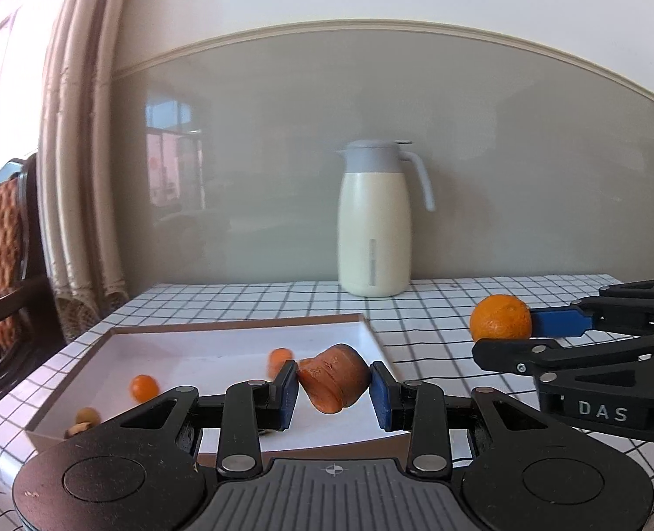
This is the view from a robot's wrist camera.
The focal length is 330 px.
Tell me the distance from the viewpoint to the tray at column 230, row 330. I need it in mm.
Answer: 376 millimetres.
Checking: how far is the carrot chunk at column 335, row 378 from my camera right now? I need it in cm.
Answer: 13.2 centimetres.
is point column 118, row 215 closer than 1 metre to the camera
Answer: Yes.
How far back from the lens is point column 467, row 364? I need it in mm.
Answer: 347 millimetres.
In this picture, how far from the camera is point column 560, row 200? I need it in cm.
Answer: 61.3 centimetres.
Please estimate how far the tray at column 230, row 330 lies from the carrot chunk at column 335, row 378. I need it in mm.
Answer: 273 millimetres.
